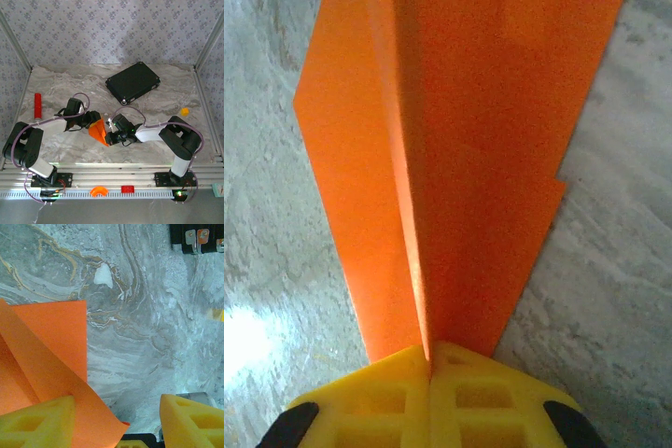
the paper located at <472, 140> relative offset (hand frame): right by 0.4 inches, up by 2.1 inches, forward by 0.7 inches
